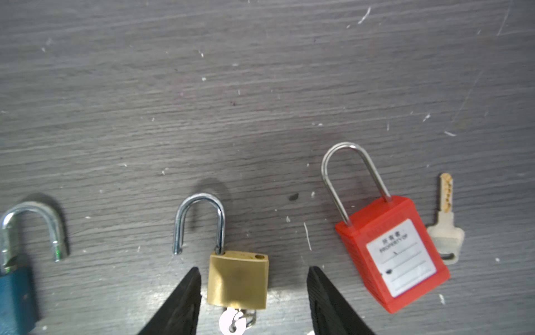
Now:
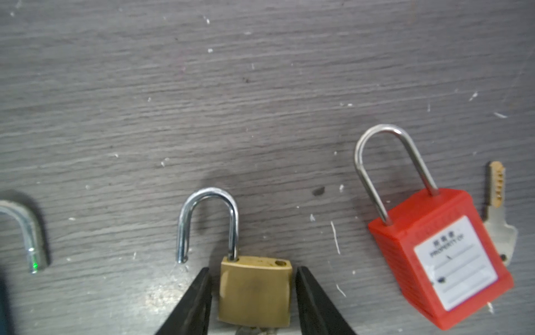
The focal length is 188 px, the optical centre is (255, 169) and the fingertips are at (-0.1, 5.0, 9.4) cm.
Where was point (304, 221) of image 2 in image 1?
[281, 222]
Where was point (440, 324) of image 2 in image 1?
[389, 308]
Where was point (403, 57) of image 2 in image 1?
[366, 85]
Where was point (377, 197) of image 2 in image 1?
[340, 202]
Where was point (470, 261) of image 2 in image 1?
[413, 256]
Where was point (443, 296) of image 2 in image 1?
[390, 285]
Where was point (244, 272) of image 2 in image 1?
[229, 263]
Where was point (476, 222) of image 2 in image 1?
[418, 224]
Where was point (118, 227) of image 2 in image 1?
[126, 224]
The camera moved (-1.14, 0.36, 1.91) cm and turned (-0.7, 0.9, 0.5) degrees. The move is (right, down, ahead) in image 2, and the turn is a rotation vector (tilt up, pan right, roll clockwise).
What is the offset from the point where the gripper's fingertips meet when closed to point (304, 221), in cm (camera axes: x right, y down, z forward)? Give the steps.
In image 1: (281, 222)
Lens distortion: small
Corrected for the turn = (281, 222) rotated by (0.7, -0.9, -0.5) degrees = (278, 219)
Parallax in x = 278 - 304 = -26 px
Pixels from centre = 278 - 255 = 23 px
Depth = (focal length × move right - pixels from centre × move ahead) / parallax = (188 × (-1.14) - 23 × 1.91) / (-26) = (-214.32 - 43.93) / (-26) = -258.25 / (-26) = 9.9 cm
Right of the camera = (x - centre x) × depth / focal length = (304 - 255) × 9.9 / 188 = 2.6 cm
Down from the camera = (y - centre y) × depth / focal length = (221 - 169) × 9.9 / 188 = 2.7 cm
Offset = (right, down, depth) - fingertips = (2.6, 2.7, 9.9) - (-0.1, 5.0, 9.4) = (2.7, -2.3, 0.5) cm
Would the fingertips close on that exact spot? no
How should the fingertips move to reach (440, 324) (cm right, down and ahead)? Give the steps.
In image 1: (389, 308)
Lens distortion: small
Corrected for the turn = (389, 308) rotated by (0.7, -0.9, -0.5) degrees = (385, 302)
Parallax in x = 385 - 440 = -55 px
Pixels from centre = 385 - 255 = 130 px
Depth = (focal length × move right - pixels from centre × move ahead) / parallax = (188 × (-1.14) - 130 × 1.91) / (-55) = (-214.32 - 248.3) / (-55) = -462.62 / (-55) = 8.4 cm
Right of the camera ≈ 8.3 cm
Down from the camera ≈ 6.5 cm
Offset = (right, down, depth) - fingertips = (8.3, 6.5, 8.4) - (-0.1, 5.0, 9.4) = (8.4, 1.5, -1.0) cm
Would the fingertips close on that exact spot? no
